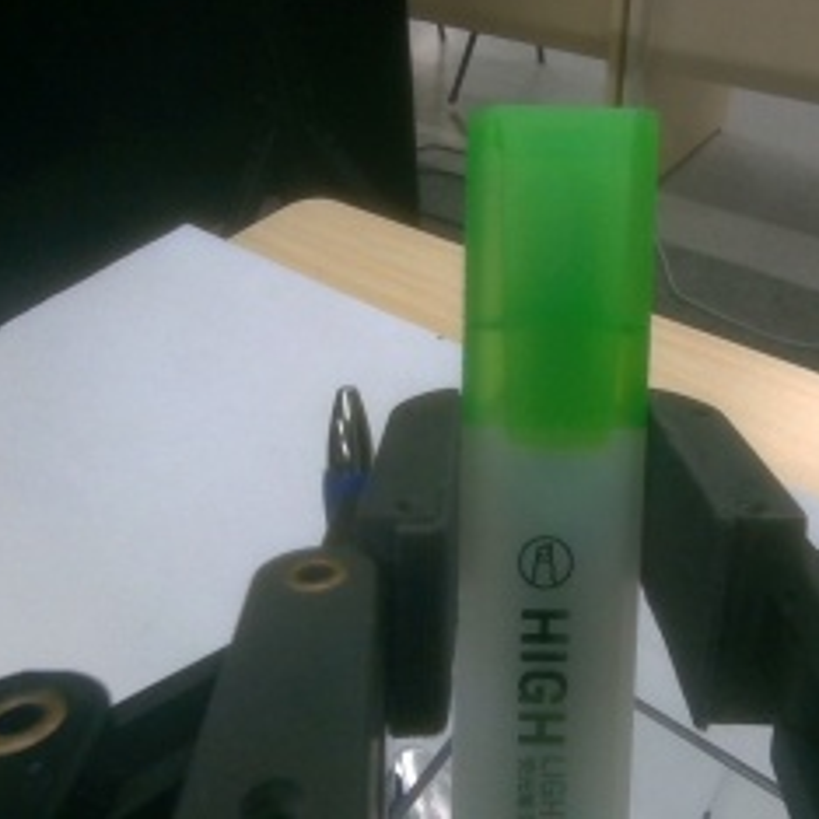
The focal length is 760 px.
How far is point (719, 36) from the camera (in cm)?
140.0
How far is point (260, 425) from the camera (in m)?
0.332
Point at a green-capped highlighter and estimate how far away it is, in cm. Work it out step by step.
Location: (561, 162)
Edges: (465, 460), (643, 467)
Size in pixels = √((643 − 465)² + (467 − 460)²) = 178 px
True size ≈ 1.9 cm
Distance = focal length × true size ÷ size in pixels = 760 × 1.9 ÷ 178 = 8.1 cm
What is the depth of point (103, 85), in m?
0.807
